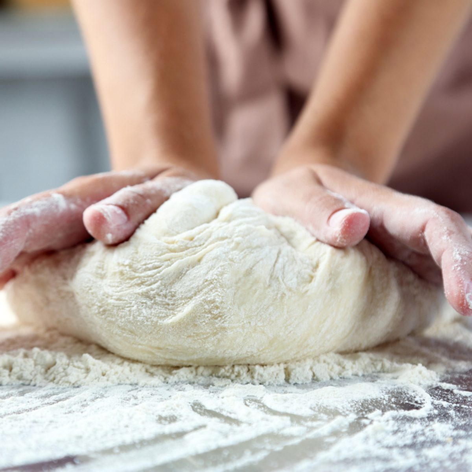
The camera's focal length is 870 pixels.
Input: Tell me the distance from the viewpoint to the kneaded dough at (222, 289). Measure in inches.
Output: roughly 17.8 inches
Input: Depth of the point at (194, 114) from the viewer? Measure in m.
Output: roughly 0.656 metres
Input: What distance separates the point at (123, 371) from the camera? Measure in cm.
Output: roughly 45.4 centimetres
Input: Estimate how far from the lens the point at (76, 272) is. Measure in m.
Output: roughly 0.493 metres
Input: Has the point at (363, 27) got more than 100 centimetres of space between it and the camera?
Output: no
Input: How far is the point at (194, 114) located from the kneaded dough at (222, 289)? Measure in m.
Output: roughly 0.237 metres
